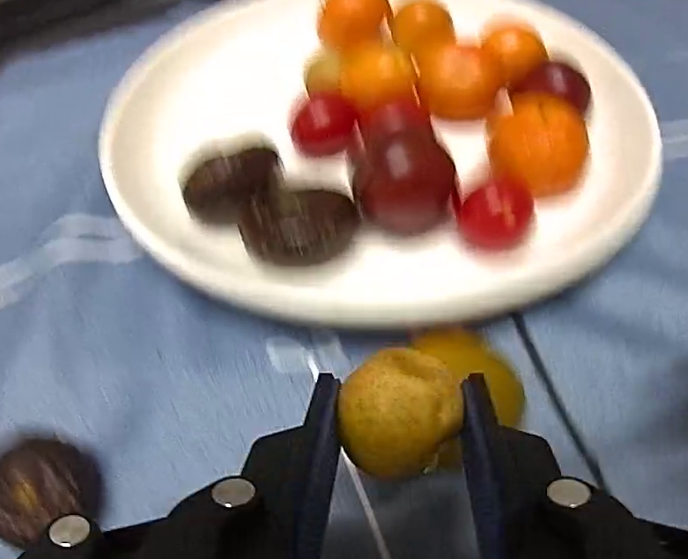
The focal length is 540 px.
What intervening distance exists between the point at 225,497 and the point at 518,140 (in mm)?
174

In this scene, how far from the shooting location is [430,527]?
15.1 cm

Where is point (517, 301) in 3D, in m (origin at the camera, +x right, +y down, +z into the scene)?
(0.053, 0.007, 0.159)

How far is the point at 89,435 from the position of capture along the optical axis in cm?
17.2

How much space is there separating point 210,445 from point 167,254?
6.4cm

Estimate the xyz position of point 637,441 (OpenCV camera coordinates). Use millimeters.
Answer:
(97, 56, 157)

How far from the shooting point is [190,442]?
17.0 centimetres

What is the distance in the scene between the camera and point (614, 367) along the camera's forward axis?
173 mm

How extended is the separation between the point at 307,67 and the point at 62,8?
0.226 meters

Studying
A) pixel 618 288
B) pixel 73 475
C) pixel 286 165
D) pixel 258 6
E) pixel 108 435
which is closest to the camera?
pixel 73 475

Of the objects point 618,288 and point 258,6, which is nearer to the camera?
point 618,288

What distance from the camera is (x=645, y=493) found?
0.145 m

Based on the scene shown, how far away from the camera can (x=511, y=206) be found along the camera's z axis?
18.2 cm

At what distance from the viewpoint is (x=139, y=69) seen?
252 mm

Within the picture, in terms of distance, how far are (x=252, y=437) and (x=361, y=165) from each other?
101 mm

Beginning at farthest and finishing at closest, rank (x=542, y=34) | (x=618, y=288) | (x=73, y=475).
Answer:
1. (x=542, y=34)
2. (x=618, y=288)
3. (x=73, y=475)

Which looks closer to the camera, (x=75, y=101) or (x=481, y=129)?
(x=481, y=129)

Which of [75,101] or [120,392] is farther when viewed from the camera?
[75,101]

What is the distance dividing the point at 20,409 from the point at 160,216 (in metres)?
0.095

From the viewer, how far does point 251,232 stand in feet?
0.625

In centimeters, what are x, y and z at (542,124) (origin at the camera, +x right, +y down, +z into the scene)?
(7.8, -6.1, 19.8)

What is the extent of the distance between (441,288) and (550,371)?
0.049 m

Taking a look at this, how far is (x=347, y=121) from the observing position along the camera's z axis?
226 mm
